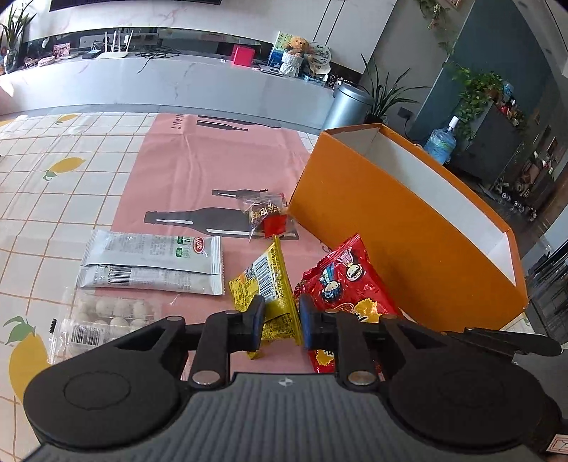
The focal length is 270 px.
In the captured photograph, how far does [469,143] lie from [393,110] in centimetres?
90.5

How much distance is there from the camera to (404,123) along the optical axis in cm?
215.7

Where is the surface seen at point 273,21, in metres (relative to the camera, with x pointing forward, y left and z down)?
(1.313, 0.076, -1.411)

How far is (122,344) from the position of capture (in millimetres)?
70

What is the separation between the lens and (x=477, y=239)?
1.206 ft

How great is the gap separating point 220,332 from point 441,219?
0.216 meters

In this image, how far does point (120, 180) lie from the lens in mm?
278

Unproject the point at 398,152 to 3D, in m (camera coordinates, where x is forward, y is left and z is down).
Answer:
(0.403, -0.192, -0.142)

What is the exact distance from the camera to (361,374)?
0.061 meters

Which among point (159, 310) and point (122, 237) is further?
point (122, 237)

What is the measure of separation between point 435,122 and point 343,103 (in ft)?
4.432

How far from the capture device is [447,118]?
2.135 meters

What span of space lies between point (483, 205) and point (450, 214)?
6.4 cm

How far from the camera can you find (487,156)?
2.245 m

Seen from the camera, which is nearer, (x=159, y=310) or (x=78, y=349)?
(x=78, y=349)

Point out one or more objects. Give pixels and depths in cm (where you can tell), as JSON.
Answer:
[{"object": "lemon-patterned tablecloth", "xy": [53, 198]}, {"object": "teddy bear", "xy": [296, 46], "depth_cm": 142.1}, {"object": "pink mat", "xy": [199, 166], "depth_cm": 34.3}, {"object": "yellow packet", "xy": [269, 284], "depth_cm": 15.0}, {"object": "steel bin", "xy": [346, 106], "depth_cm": 148.5}]

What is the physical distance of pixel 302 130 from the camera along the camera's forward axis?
65.28 inches

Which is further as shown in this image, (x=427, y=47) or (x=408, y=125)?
(x=408, y=125)
